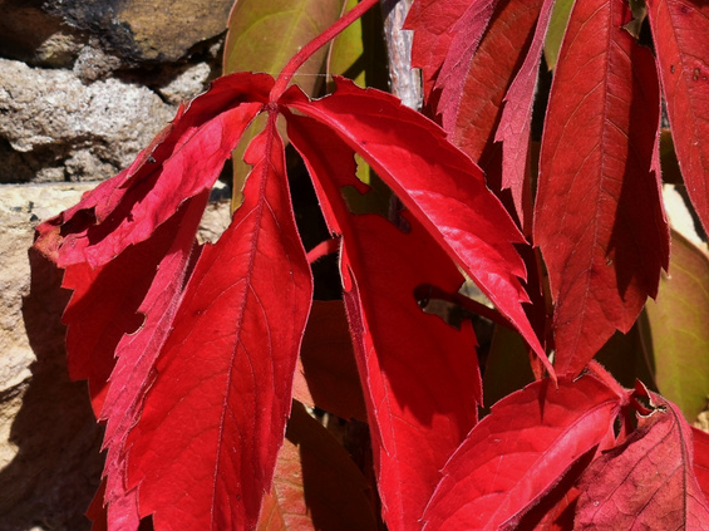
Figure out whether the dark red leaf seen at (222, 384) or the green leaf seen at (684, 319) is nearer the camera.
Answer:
Out of the green leaf seen at (684, 319) and the dark red leaf seen at (222, 384), closest to the camera is the dark red leaf.
